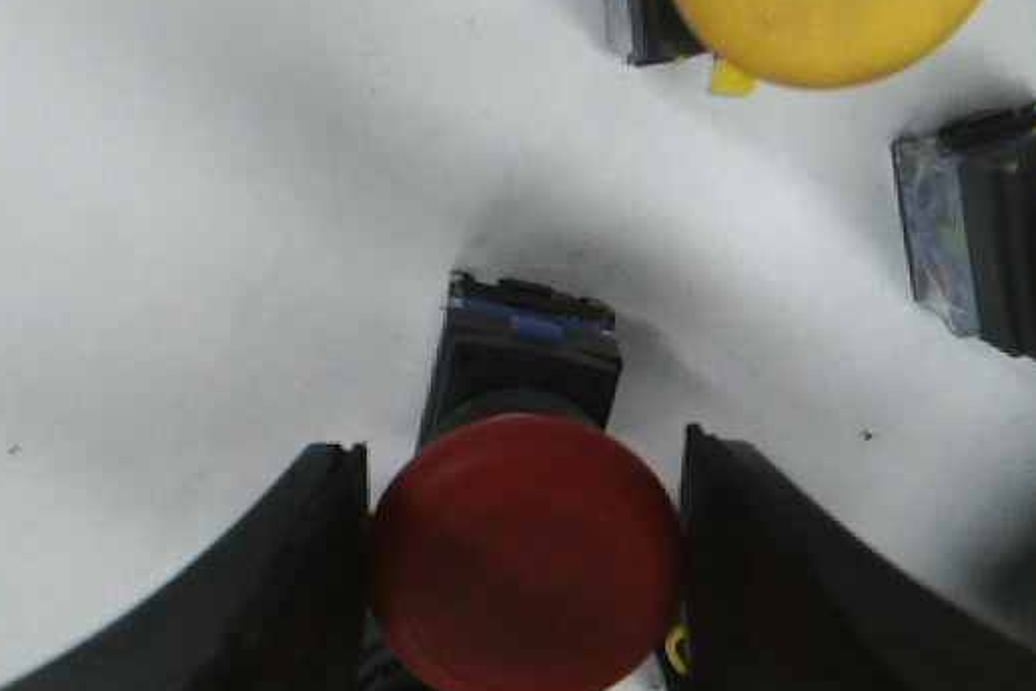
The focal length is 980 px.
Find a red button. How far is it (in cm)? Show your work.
Pixel: (526, 537)
Opposite edges: (373, 562), (680, 562)
Size in pixels = 680 - 373 = 307 px
Actual size: about 3.7 cm
Distance from the camera = focal length * actual size / size in pixels = 980 * 3.7 / 307 = 11.8 cm
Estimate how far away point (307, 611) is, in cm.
9.4
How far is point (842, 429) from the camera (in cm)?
20.0
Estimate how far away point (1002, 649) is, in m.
0.07
